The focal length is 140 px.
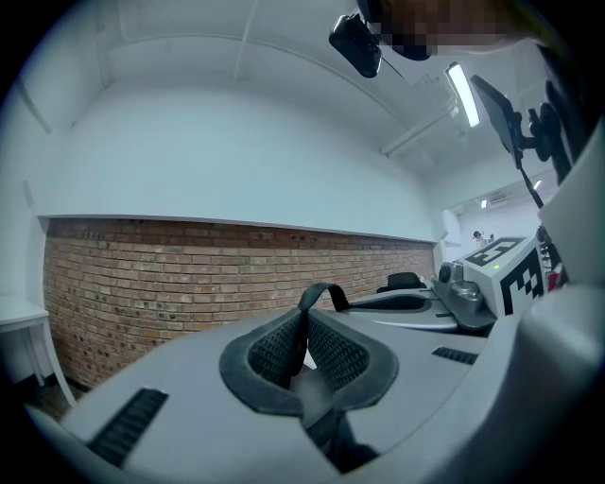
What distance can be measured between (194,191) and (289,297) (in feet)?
3.021

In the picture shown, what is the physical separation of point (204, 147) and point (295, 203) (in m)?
0.752

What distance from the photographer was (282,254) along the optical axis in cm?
100.4

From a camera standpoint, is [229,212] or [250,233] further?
[250,233]

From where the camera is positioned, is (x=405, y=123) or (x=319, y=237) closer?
(x=319, y=237)

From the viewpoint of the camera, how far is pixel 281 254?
1002 mm

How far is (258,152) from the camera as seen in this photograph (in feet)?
3.078

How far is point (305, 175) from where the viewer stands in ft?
3.549

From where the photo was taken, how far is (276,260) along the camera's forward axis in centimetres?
97.6

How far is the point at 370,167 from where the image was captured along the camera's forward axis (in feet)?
5.105

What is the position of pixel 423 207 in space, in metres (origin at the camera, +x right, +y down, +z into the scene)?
(2.303, -0.589, 2.226)

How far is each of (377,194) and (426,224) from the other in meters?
1.606

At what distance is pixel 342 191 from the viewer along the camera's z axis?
4.033 ft

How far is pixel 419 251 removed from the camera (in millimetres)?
2042

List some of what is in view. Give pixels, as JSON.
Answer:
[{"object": "strap", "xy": [337, 297]}]

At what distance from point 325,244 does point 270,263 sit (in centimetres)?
48.5

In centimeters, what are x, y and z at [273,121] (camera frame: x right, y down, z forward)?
(-25.6, -104.8, 106.0)

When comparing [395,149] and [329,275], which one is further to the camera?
[395,149]
